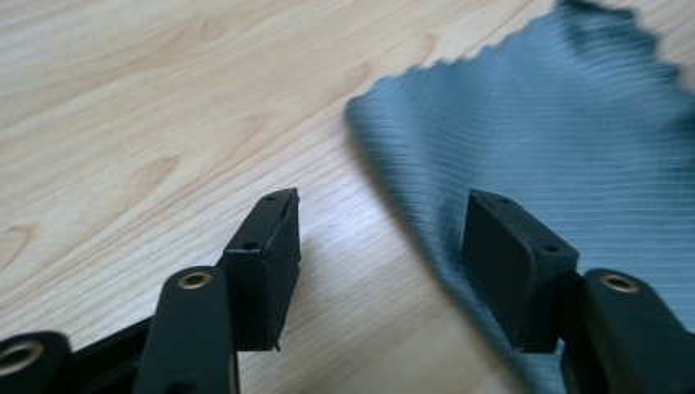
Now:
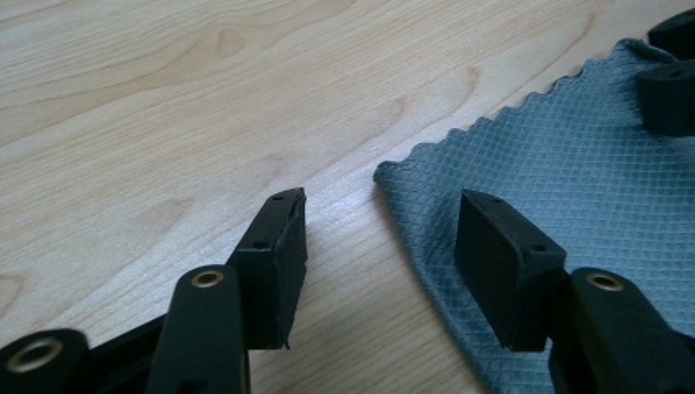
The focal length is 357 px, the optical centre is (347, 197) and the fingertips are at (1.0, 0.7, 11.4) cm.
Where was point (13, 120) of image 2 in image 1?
[22, 103]
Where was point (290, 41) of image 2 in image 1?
[267, 24]
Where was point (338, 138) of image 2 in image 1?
[310, 98]
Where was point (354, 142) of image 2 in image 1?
[325, 100]
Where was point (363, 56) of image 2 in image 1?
[331, 32]
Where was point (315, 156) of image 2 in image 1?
[290, 114]
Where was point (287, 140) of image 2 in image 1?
[265, 103]
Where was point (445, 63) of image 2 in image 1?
[405, 32]
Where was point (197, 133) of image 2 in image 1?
[185, 103]
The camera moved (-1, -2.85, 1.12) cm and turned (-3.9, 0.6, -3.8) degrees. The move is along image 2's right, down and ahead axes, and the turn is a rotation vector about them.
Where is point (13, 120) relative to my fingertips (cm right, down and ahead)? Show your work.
Match in image 1: (22, 103)
Lens distortion: small
Corrected for the turn = (22, 103) rotated by (3.9, -0.6, 3.8) degrees = (16, 53)
Parallax in y = 53 − 120 = -67 px
Pixels from centre = 53 − 197 = -144 px
Depth = (focal length × move down − pixels from centre × move ahead) / parallax = (357 × (-2.85) − (-144) × 1.12) / (-67) = (-1017.45 − (-161.28)) / (-67) = -856.17 / (-67) = 12.8 cm
Right of the camera = (x − centre x) × depth / focal length = (13 − 347) × 12.8 / 357 = -12.0 cm
Down from the camera = (y − centre y) × depth / focal length = (120 − 197) × 12.8 / 357 = -2.8 cm
Offset = (right, down, depth) − fingertips = (-12.0, -2.8, 12.8) − (1.0, 0.7, 11.4) = (-13.0, -3.5, 1.4) cm
Is that point where the fingertips would close? no
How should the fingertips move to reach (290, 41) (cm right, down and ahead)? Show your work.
Match in image 1: (267, 24)
Lens distortion: small
Corrected for the turn = (267, 24) rotated by (3.9, -0.6, 3.8) degrees = (273, -13)
Parallax in y = -13 − 41 = -54 px
Pixels from centre = -13 − 197 = -210 px
Depth = (focal length × move down − pixels from centre × move ahead) / parallax = (357 × (-2.85) − (-210) × 1.12) / (-54) = (-1017.45 − (-235.2)) / (-54) = -782.25 / (-54) = 14.5 cm
Right of the camera = (x − centre x) × depth / focal length = (290 − 347) × 14.5 / 357 = -2.3 cm
Down from the camera = (y − centre y) × depth / focal length = (41 − 197) × 14.5 / 357 = -6.3 cm
Offset = (right, down, depth) − fingertips = (-2.3, -6.3, 14.5) − (1.0, 0.7, 11.4) = (-3.3, -7.0, 3.1) cm
Is that point where the fingertips would close? no
